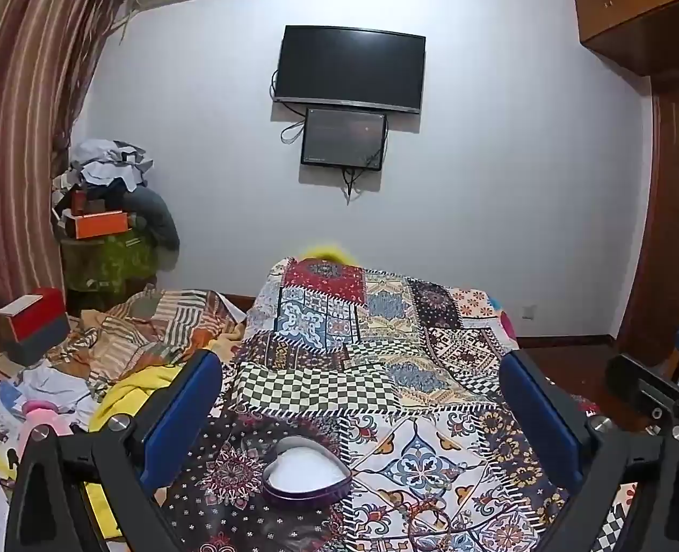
camera depth of the spot at pixel (325, 227) (meters) ... 1.70
the spot at pixel (403, 208) z-depth (meters) ... 1.65
the spot at pixel (388, 227) range from camera (meters) ... 1.69
distance from the spot at pixel (403, 208) to the spot at pixel (242, 21) (meters) ... 1.40
Euclidean distance the spot at pixel (519, 522) to the spot at pixel (325, 227) (meters) ... 1.57
